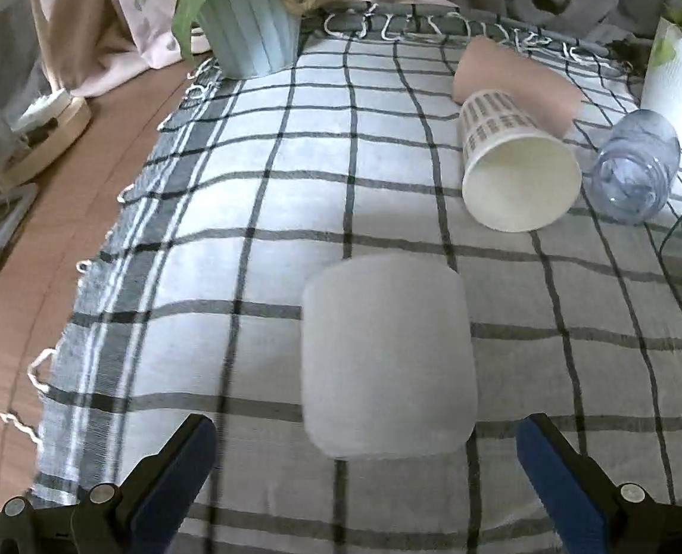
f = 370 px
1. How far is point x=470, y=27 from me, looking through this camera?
about 39.4 cm
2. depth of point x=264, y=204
about 23.4 cm
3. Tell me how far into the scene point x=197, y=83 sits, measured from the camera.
about 37.9 cm
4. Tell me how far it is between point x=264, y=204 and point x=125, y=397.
about 14.5 cm
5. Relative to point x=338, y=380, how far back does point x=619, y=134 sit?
about 8.5 cm
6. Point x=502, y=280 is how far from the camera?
about 19.1 cm
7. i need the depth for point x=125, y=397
about 16.4 cm
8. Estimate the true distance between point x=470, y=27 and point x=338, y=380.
about 50.3 cm
